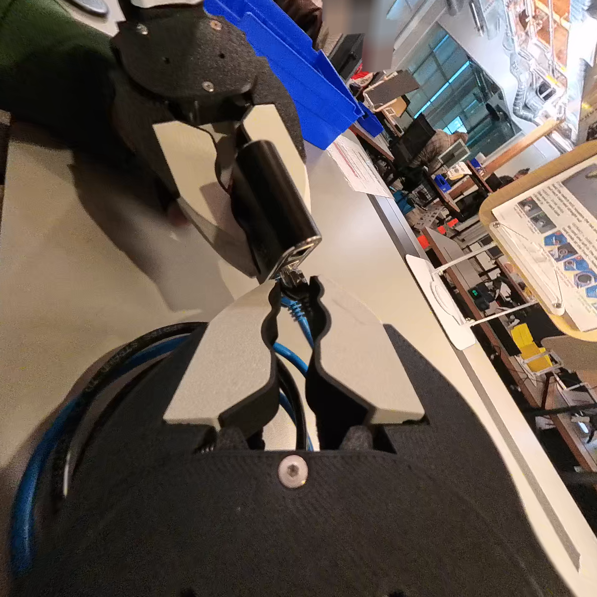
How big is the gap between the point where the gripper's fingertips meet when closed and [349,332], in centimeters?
6.1

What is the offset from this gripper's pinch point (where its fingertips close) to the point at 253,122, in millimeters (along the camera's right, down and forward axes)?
(-25, -93, 1)

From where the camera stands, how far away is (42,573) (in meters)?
0.04

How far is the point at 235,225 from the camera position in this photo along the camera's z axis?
134mm

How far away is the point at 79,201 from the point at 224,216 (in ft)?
0.40

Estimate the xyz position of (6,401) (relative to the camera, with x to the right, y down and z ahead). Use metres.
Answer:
(-0.130, 0.046, 0.111)

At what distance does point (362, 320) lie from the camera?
0.10 meters

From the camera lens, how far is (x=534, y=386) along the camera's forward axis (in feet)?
4.71

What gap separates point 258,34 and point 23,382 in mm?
446

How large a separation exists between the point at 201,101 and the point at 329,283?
126 millimetres

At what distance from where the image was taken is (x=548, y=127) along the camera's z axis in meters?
4.92

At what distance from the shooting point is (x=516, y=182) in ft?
1.74

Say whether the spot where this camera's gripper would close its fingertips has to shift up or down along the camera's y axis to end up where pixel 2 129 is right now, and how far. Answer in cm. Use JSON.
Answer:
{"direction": "up", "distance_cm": 15.5}

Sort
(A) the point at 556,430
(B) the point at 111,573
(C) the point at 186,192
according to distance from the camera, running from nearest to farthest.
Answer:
(B) the point at 111,573, (C) the point at 186,192, (A) the point at 556,430

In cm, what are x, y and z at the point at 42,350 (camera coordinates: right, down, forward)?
(-12.9, 2.6, 12.6)

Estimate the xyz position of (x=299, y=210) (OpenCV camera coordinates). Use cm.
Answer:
(0.0, -3.9, 11.1)

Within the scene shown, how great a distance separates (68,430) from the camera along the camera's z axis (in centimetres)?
10.4

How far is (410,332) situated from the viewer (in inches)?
15.76

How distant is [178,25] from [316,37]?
85.13 inches

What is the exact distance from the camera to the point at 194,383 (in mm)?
72

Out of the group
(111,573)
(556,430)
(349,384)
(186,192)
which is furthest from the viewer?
(556,430)

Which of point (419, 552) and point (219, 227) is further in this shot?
point (219, 227)

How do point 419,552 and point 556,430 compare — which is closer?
point 419,552

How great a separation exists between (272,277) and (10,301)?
0.13 m

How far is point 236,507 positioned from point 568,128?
25.664 ft

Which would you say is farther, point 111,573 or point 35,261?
point 35,261

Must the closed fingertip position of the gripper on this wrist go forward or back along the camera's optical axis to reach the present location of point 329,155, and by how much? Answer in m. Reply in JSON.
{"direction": "forward", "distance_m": 0.428}
